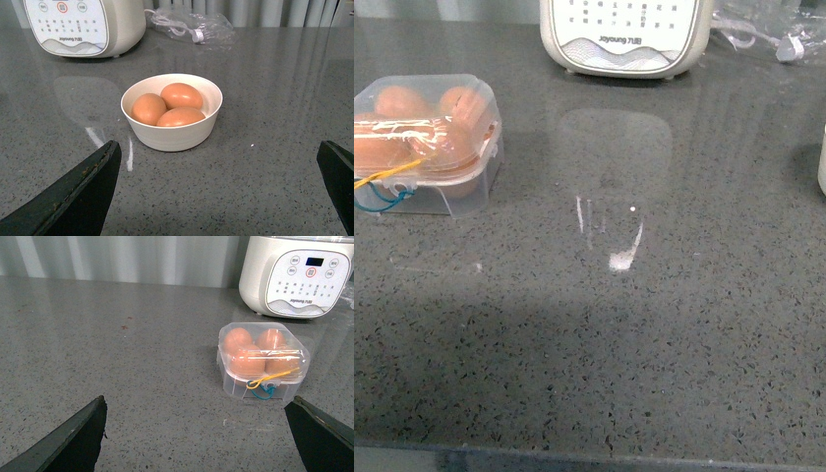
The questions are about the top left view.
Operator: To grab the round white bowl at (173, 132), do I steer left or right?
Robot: left
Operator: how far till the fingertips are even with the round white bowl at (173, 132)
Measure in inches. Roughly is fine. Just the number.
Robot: 4
